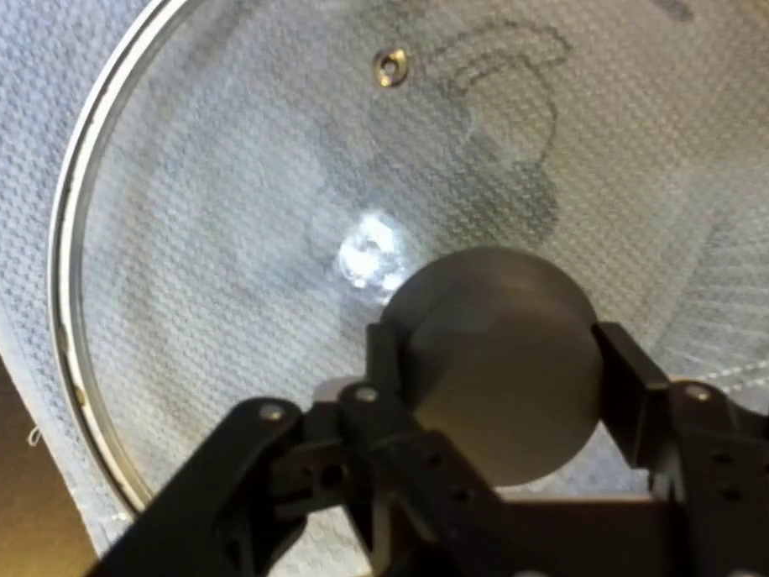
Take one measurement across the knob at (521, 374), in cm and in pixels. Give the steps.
Physical span ≈ 6.1 cm
Edge pixels: (402, 286), (595, 429)
Span in the image = √((595 - 402)² + (429 - 286)²) = 240 px
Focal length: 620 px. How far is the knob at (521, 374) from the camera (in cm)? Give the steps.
Depth = focal length · physical span / span in the image = 620 · 6.1 / 240 = 15.8 cm
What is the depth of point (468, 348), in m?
0.146
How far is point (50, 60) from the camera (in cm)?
21.3
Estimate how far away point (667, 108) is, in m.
0.233
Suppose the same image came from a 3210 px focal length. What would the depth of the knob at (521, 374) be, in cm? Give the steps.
Depth = focal length · physical span / span in the image = 3210 · 6.1 / 240 = 81.6 cm
